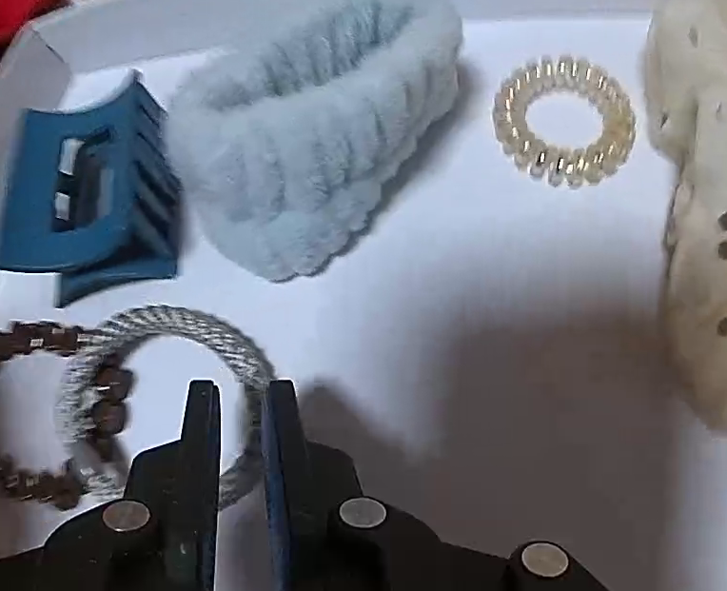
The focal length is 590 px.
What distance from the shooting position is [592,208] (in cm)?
14.7

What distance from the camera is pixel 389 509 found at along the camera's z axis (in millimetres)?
84

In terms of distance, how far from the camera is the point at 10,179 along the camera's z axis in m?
0.15

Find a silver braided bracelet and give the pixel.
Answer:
(176, 337)

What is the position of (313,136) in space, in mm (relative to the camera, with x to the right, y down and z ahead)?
(-10, -34, 122)

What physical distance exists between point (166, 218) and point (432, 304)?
0.08 metres

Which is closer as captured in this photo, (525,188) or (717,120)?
(717,120)

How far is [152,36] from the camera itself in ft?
0.64

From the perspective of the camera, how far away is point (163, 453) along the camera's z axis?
92mm

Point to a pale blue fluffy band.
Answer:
[318,138]

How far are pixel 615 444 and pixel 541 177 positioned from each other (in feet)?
0.23

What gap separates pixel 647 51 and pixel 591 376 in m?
0.10

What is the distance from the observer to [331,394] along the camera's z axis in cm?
14.3

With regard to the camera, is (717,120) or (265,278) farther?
(265,278)

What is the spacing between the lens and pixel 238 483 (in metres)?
0.14

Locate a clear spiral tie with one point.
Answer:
(565, 118)

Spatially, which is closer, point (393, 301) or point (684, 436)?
point (684, 436)

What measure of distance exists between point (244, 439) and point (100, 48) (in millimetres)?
164

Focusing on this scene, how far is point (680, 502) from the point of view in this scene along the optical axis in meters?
0.12

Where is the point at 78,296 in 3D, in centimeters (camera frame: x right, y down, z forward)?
(-8.8, 0.1, 16.8)
